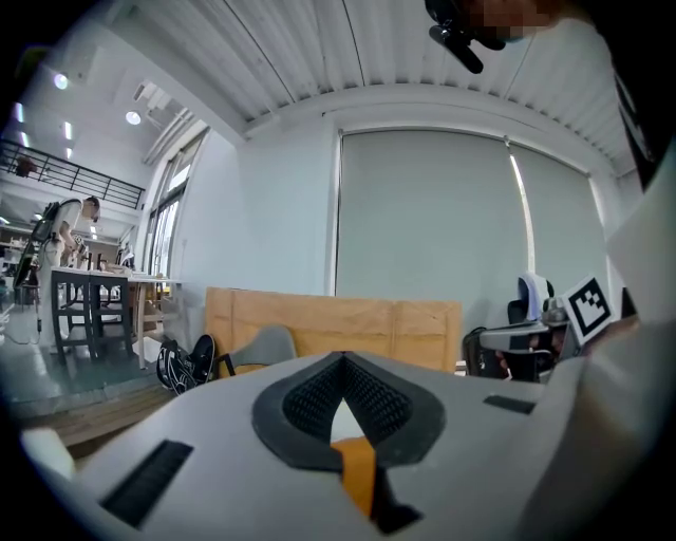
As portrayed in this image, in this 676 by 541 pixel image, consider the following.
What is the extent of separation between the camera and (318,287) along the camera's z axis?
1.03 meters

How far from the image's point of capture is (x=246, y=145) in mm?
1409

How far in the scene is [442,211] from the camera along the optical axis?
106.0 cm

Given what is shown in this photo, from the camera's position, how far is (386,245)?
1.14m

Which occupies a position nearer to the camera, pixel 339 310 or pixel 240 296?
pixel 339 310

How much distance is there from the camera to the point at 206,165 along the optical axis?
63.77 inches

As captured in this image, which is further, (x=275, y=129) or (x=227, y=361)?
(x=275, y=129)

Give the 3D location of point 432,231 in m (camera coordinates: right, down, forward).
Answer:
(0.690, -0.289, 1.070)

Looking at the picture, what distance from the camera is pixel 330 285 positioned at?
3.642ft

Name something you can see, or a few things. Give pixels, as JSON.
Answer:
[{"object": "pillow", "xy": [358, 474]}]

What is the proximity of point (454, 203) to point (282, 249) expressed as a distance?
138.3 centimetres

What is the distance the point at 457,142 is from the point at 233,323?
256.8 cm

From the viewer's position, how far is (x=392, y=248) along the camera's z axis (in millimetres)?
1131

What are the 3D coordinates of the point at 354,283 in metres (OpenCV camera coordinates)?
(0.109, 0.097, 1.177)

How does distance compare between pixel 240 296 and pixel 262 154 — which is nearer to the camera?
pixel 240 296

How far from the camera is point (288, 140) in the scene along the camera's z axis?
1.25 m

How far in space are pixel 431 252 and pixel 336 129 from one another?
4.612 ft

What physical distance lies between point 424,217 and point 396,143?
77.7 cm
